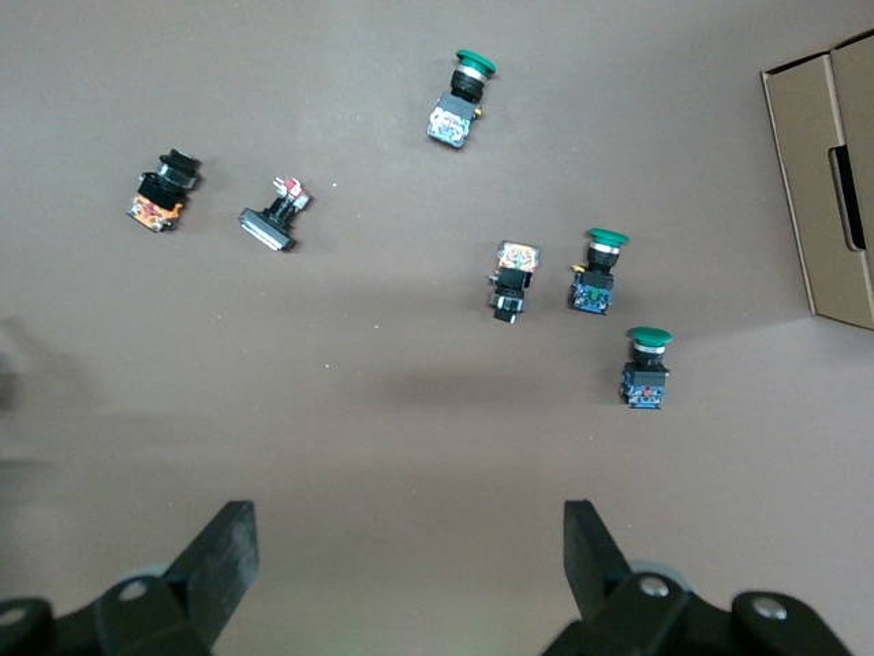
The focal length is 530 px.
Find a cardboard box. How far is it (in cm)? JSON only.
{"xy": [821, 94], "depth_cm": 42.1}
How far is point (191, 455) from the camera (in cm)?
58.3
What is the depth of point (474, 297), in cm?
53.5
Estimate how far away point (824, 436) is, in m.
0.561
